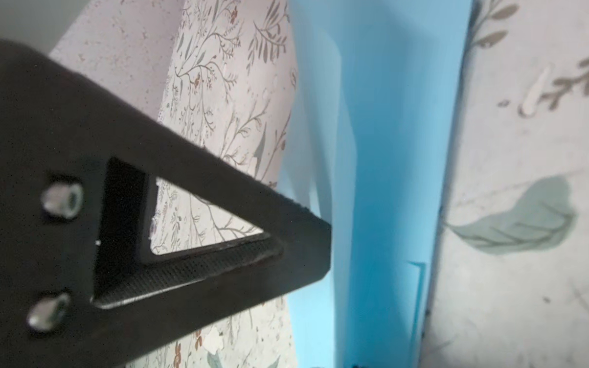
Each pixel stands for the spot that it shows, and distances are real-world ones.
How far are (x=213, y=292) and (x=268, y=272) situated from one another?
0.014 meters

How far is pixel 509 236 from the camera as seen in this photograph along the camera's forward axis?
0.067m

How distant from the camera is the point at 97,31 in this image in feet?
1.753

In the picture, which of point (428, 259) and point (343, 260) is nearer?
point (428, 259)

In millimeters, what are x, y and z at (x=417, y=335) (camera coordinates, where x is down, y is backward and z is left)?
(37, -81, -33)

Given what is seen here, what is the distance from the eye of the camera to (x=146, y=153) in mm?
76

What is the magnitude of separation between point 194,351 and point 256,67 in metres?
0.177

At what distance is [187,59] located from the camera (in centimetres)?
40.8

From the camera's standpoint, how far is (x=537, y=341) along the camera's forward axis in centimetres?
5.8

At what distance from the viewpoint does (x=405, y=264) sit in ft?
0.285

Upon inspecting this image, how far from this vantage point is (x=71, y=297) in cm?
7.3

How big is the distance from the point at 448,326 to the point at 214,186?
6.6 centimetres

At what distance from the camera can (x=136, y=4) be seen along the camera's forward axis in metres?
0.543

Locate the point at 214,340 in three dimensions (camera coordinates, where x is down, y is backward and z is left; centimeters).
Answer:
(8.7, -19.8, 4.6)

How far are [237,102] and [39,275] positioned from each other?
0.181m

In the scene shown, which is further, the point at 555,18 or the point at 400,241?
the point at 400,241

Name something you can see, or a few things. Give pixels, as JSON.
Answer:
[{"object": "light-blue folded paper plane", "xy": [381, 143]}]
